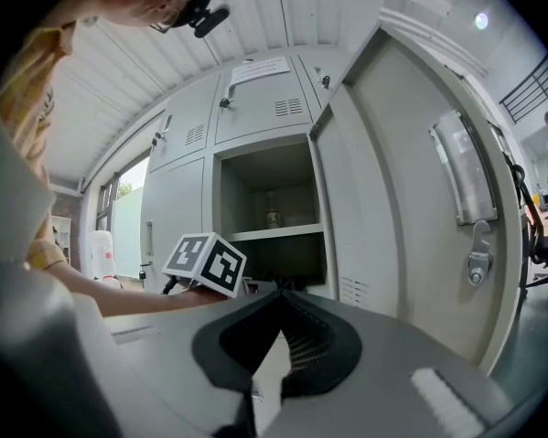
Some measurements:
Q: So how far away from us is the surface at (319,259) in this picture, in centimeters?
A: 59.4 cm
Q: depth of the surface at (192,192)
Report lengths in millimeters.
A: 332 mm
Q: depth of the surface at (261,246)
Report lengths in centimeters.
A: 68.6 cm
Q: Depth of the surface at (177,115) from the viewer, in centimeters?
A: 41.1 cm
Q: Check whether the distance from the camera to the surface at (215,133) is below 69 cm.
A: yes
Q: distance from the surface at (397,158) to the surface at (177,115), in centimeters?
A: 68.9 cm
